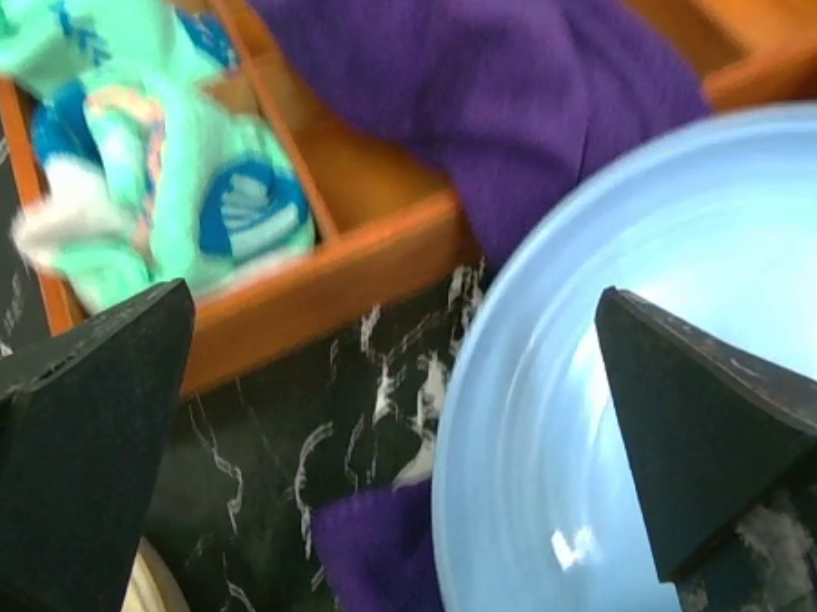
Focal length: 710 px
### Which way should I slide the picture under the crop box to centre the light blue plate seen at (812, 235), right or left?
Left.

### If you covered the left half of this photo with your hand, would most of the light blue plate seen at (812, 235) still be visible?
Yes.

